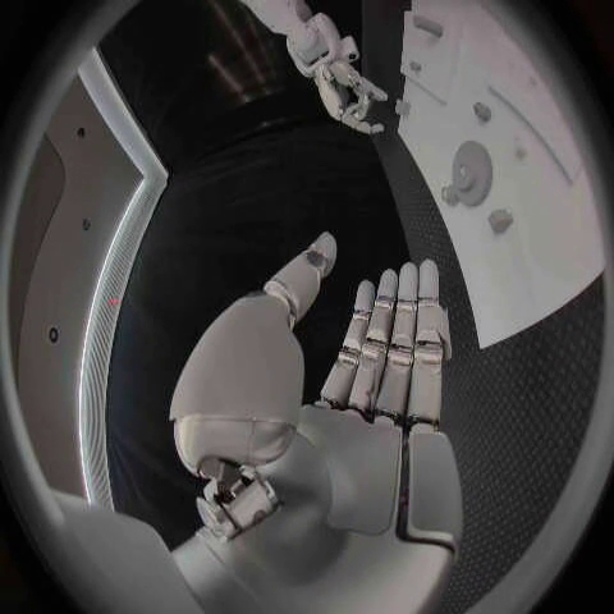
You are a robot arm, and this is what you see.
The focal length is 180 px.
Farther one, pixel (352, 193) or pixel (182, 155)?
pixel (182, 155)
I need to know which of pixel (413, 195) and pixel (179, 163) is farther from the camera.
pixel (179, 163)
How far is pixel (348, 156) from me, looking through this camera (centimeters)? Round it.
92 cm
